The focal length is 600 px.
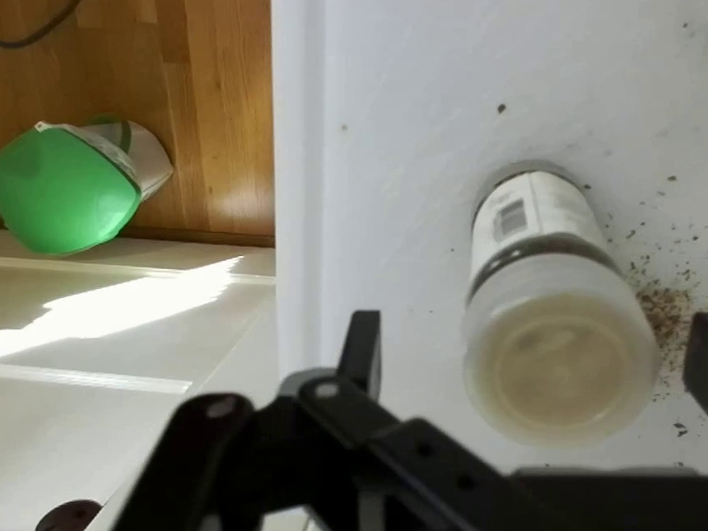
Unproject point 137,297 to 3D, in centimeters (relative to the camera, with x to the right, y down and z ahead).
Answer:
(-40.2, 6.1, 118.1)

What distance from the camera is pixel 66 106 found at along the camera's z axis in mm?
1391

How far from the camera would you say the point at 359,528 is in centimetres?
9.9

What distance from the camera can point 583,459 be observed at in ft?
0.895

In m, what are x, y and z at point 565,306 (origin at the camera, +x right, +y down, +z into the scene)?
(0.046, 0.009, 0.128)

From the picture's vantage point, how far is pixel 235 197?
1.371 metres

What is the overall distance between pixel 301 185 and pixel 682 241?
0.153 metres

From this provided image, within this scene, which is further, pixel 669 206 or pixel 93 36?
pixel 93 36

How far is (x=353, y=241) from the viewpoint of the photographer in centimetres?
25.6

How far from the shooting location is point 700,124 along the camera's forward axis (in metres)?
0.206

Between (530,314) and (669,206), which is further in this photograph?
(669,206)

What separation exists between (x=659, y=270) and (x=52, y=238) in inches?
48.05

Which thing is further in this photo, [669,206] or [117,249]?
[117,249]

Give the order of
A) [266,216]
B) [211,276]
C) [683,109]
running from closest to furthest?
[683,109], [211,276], [266,216]

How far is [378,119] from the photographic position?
0.234 metres

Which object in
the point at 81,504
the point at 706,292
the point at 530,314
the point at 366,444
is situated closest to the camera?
the point at 366,444

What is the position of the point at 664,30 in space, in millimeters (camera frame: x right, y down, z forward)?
(106, -80, 198)

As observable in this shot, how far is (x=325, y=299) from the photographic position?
0.889 feet

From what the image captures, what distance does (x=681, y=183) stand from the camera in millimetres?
215

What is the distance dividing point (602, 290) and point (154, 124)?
4.415 feet

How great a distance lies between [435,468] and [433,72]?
0.559 feet

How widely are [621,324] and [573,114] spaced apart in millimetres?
114

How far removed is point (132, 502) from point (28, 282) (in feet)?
4.349
